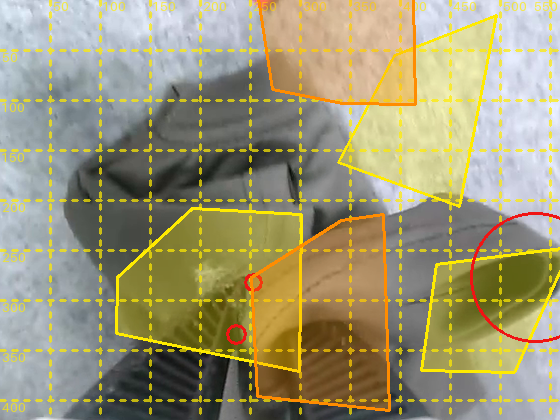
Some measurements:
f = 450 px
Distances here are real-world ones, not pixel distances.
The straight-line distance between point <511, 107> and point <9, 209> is 9.3 in.
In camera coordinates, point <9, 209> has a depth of 7.7 in.
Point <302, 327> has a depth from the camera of 4.3 in.
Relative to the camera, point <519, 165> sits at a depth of 8.6 in.
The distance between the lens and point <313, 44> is 8.2 in.
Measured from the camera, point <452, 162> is 8.5 in away.
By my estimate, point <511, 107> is 8.6 in from the camera.
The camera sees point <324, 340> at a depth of 4.1 in.
